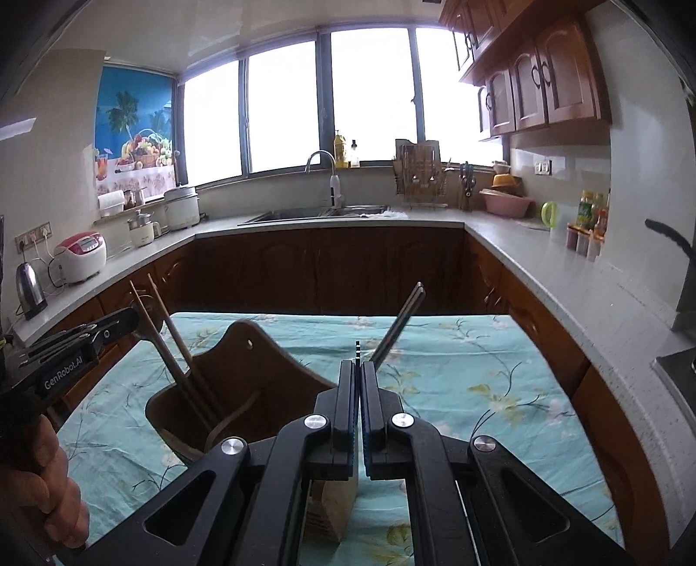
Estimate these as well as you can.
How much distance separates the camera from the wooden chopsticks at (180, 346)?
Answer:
Approximately 7.2 inches
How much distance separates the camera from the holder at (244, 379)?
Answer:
Approximately 6.9 inches
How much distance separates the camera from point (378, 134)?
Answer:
Approximately 62.7 inches
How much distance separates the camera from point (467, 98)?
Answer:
Approximately 53.7 inches
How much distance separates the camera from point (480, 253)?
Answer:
Approximately 35.7 inches
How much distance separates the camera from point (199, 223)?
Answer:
Approximately 65.1 inches
